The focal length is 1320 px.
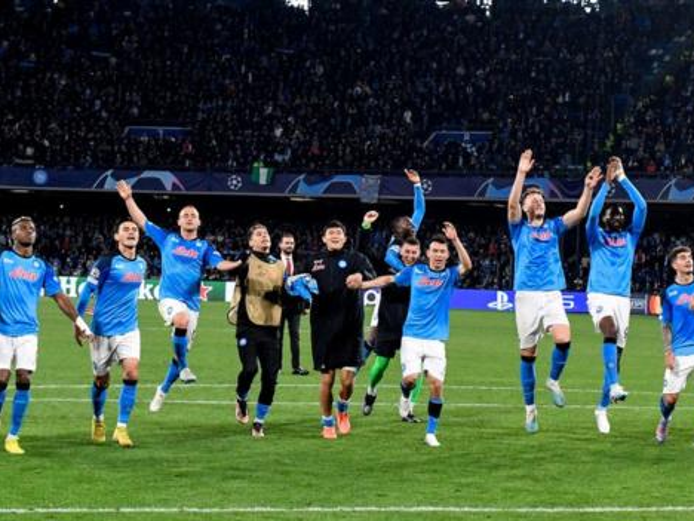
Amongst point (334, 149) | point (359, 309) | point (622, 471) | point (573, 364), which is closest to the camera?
point (622, 471)

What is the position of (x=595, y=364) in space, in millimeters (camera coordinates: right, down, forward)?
(4863, 2033, 25907)

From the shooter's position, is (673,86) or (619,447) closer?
(619,447)

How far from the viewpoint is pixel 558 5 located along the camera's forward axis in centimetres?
6373

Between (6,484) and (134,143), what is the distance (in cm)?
4556

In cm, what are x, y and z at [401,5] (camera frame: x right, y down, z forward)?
(262, -1237, 6395)

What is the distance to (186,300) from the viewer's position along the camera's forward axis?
698 inches

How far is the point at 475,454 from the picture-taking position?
536 inches

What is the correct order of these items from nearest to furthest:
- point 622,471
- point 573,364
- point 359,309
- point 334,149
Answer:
point 622,471
point 359,309
point 573,364
point 334,149

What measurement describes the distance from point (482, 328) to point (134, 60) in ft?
95.1

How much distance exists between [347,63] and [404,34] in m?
3.63

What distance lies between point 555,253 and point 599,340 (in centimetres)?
1815

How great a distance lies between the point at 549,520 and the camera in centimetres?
1006

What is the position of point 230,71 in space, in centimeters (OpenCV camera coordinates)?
(-530, -858, 5990)

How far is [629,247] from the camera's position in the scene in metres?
15.8

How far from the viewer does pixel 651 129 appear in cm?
5340

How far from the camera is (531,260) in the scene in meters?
15.3

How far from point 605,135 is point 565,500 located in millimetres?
46241

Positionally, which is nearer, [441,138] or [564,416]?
[564,416]

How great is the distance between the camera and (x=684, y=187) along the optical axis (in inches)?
1959

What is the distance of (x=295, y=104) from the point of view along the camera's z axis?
190 ft

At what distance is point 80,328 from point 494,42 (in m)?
49.9
